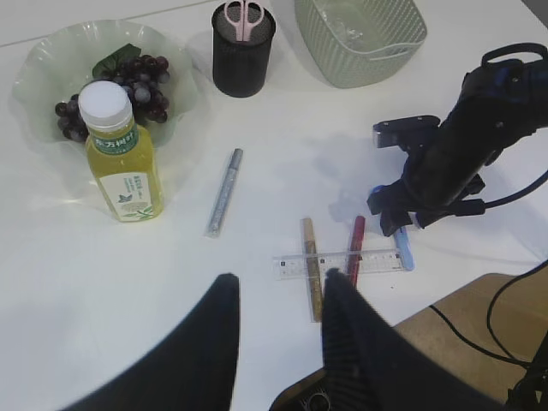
- To get my fingers lined up with the ruler seen at (289, 267), which way and how far do I move sideways in mm? A rough figure will do. Number only. Positive means left.
= -14
- How far forward until the jaws are level with the ruler seen at (289, 267) in mm? A rough figure will do. Number only.
= 351
